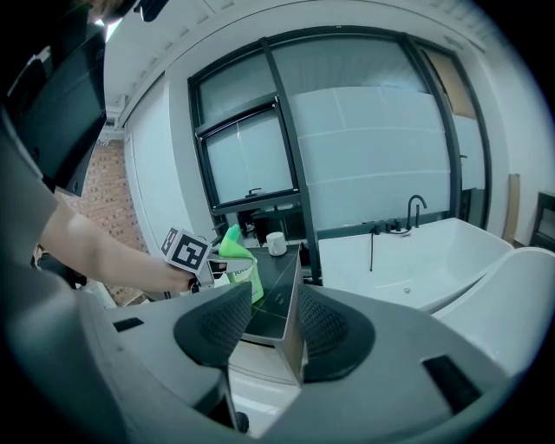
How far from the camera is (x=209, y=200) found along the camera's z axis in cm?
124.2

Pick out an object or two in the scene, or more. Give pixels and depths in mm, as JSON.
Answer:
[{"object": "bottle", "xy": [245, 275], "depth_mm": 324}]

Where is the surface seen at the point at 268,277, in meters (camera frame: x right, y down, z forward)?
(-0.027, 0.211, 0.456)

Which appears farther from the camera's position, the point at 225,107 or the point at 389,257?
the point at 225,107

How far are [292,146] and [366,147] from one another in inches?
23.73

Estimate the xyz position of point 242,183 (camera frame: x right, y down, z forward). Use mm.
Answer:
(-314, -350, 1183)

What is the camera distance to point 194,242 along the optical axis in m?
0.21

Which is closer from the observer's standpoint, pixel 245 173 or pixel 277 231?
pixel 245 173

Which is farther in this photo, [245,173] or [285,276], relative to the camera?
[245,173]

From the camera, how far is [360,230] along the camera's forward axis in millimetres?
1034

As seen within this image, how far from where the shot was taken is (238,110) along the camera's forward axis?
90.1 centimetres

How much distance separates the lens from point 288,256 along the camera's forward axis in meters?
0.58

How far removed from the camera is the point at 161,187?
1.02 m

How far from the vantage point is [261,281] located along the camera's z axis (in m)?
0.44

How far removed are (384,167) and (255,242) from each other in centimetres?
140.3

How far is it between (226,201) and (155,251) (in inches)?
51.78

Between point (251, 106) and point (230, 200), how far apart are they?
886 mm

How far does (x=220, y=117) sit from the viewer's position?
94.6 centimetres
